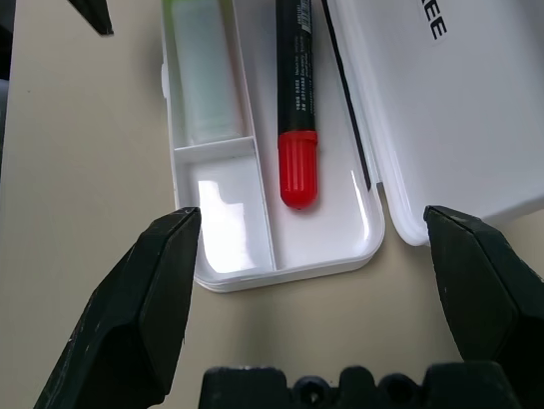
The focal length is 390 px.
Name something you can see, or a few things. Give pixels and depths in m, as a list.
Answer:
- marker (296,88): 0.177 m
- stick (199,60): 0.194 m

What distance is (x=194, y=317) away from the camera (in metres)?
0.164

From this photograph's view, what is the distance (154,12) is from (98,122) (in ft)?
0.228

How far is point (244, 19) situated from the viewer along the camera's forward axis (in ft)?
0.669

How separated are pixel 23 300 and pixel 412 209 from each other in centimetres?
16.5

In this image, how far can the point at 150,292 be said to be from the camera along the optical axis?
0.082 metres

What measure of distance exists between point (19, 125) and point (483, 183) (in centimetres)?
20.7

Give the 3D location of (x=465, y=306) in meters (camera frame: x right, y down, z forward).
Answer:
(0.047, 0.025, 0.093)

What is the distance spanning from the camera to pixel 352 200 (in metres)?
0.171

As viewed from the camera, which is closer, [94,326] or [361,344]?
[94,326]

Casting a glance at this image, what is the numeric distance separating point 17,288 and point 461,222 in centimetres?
17.6

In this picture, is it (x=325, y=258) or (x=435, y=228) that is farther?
(x=325, y=258)

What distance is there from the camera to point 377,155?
16.5cm

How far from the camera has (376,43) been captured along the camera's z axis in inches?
6.73

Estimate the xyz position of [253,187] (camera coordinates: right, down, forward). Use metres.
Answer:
(-0.008, -0.008, 0.178)

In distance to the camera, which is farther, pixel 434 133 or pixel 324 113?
pixel 324 113

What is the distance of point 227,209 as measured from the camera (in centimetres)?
17.5

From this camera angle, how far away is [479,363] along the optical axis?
61 millimetres
